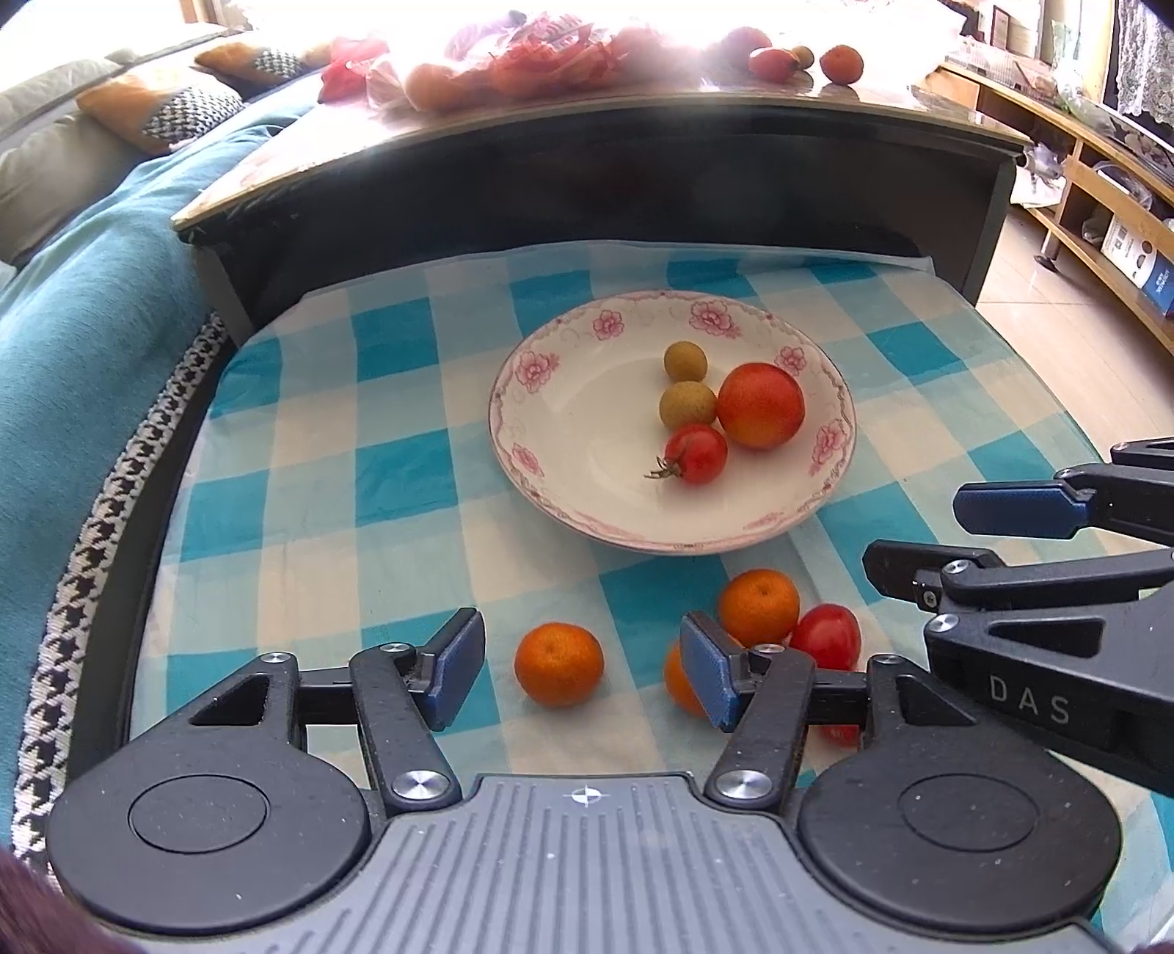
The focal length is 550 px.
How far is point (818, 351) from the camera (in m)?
0.279
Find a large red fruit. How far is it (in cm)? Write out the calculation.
Location: (760, 398)
Edge pixels: (761, 362), (761, 449)
Apparent span = 449 - 362 = 87 px
True span ≈ 4.3 cm
Depth = focal length · true span / apparent span = 550 · 4.3 / 87 = 27.2 cm
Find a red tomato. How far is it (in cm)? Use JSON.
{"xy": [825, 634], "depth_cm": 19.7}
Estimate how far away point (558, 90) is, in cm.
26.8
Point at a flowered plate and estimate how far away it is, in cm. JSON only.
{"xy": [577, 432], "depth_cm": 29.2}
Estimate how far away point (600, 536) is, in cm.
22.0
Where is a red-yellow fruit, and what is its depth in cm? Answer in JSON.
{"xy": [772, 64], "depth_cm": 28.3}
